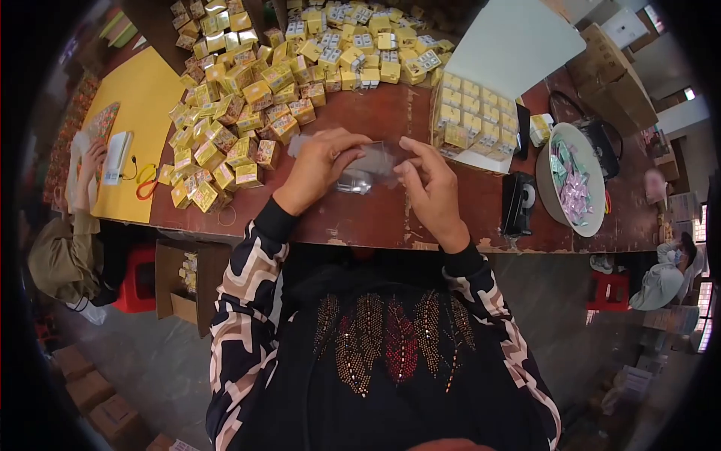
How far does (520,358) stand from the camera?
22.7cm

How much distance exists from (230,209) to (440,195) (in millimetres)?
423

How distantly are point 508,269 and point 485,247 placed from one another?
982 mm

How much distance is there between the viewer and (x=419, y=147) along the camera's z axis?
0.305m

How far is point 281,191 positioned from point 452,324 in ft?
0.954

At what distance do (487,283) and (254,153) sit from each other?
1.603 ft

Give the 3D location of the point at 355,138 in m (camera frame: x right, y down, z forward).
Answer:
(-0.023, -0.123, 0.311)

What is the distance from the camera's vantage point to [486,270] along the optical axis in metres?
0.349

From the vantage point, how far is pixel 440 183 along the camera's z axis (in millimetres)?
292

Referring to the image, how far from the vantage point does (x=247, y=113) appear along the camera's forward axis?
0.365 metres

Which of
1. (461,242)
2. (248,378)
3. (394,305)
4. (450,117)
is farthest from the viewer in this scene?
(450,117)

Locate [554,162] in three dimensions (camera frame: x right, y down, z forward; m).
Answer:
(0.518, -0.180, 0.485)

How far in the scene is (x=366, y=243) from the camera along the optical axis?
463 millimetres

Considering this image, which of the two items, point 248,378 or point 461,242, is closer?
point 248,378

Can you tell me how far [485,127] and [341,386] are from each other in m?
0.519

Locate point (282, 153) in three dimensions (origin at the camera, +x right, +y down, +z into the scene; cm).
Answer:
(-19.3, -15.5, 45.8)

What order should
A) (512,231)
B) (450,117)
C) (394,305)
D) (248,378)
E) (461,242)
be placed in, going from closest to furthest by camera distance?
(248,378)
(394,305)
(461,242)
(450,117)
(512,231)

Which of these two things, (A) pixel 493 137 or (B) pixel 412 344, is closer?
(B) pixel 412 344

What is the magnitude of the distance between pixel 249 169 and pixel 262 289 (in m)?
0.229

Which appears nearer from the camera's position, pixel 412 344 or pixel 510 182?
pixel 412 344

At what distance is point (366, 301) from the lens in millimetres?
292

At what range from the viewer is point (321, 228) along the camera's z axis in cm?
46.0

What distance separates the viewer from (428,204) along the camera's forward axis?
300 mm
